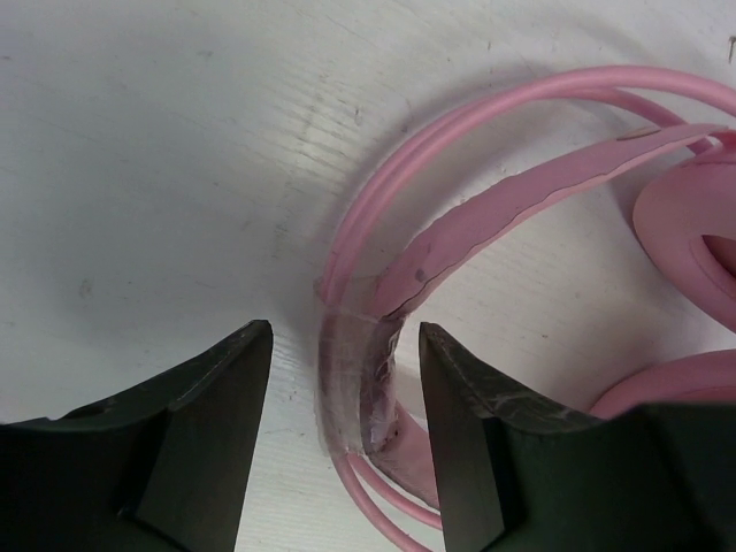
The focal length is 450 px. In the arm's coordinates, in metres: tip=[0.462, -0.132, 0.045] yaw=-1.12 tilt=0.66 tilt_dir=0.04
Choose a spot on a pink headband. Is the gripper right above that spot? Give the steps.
Pink headband: at (685, 206)
Going straight down, the gripper lands at: (343, 331)
Offset right in the picture: about 0.114 m
Offset up in the picture: about 0.040 m
Picture right, in the arm's axes = (cos(yaw), sin(yaw)) = (cos(-1.12), sin(-1.12)) = (0.436, -0.900)
Picture up, in the arm's axes = (-sin(yaw), cos(yaw)) = (0.900, 0.436)
Move = offset right * picture right + offset up * picture up = 0.114 * (0.436, -0.900) + 0.040 * (0.900, 0.436) = (0.086, -0.085) m
New position = tip + move = (0.462, -0.132) + (0.086, -0.085) = (0.548, -0.217) m
Length of the move = sqrt(0.086^2 + (-0.085)^2) = 0.121 m
Lined up (within 0.02 m)? 0.121 >= 0.02, so no
